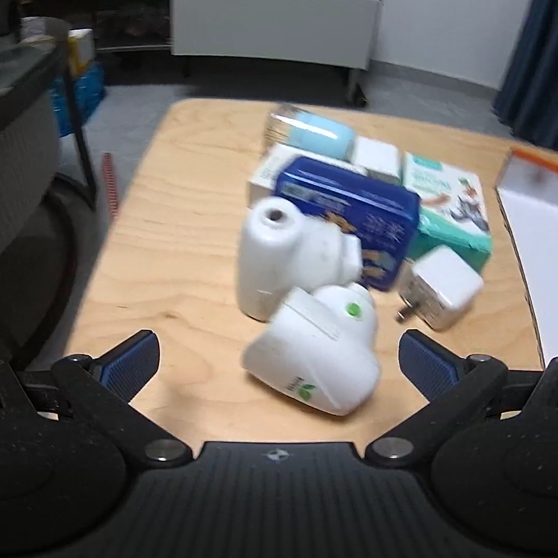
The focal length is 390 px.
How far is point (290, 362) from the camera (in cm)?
16.1
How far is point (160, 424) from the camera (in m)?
0.173
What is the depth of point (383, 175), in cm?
29.6
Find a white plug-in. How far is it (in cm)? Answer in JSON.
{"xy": [315, 351], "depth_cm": 15.8}
